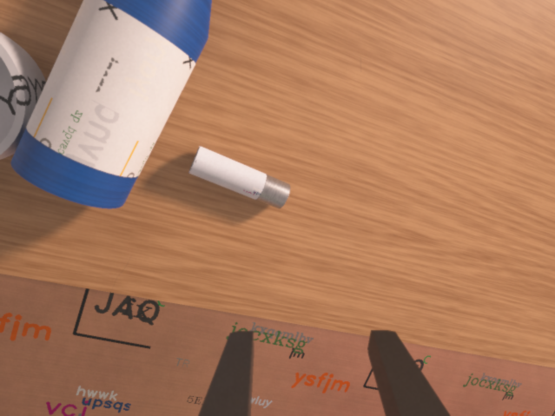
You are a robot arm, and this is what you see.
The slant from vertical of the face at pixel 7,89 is 90°.
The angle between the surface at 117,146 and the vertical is 57°.
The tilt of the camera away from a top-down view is 19°.
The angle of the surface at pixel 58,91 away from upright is 55°.
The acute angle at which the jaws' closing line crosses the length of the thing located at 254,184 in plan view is 25°.
